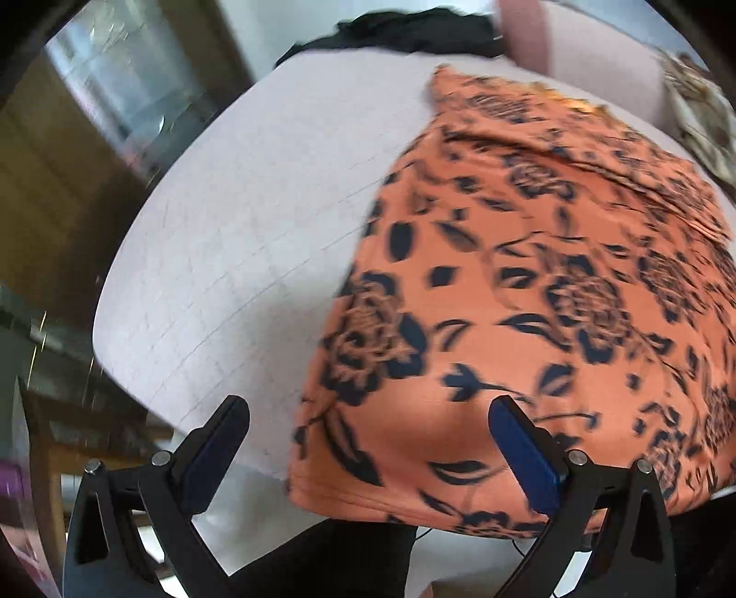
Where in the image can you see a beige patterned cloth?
(698, 116)

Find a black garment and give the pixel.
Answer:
[415, 26]

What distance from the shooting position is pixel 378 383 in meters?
0.136

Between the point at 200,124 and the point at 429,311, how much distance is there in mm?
910

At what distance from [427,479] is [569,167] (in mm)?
286

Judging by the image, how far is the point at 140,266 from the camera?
23.2 centimetres

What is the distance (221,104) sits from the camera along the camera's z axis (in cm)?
62.4

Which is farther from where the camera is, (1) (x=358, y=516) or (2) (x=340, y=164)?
(2) (x=340, y=164)

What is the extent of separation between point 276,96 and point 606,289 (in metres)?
0.528

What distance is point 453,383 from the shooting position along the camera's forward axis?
5.07 inches

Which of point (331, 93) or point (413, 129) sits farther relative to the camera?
point (331, 93)

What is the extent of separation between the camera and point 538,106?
22.0 centimetres

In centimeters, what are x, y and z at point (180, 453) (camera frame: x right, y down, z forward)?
(-5.5, 4.1, 6.3)

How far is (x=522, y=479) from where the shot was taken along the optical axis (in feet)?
0.236

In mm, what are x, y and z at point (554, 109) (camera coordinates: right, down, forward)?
(234, -257, 218)

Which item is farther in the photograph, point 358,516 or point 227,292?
point 227,292

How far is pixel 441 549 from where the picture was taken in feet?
1.361

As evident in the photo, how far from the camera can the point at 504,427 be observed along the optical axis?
9.0 centimetres

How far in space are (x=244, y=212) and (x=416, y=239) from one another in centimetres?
15.9
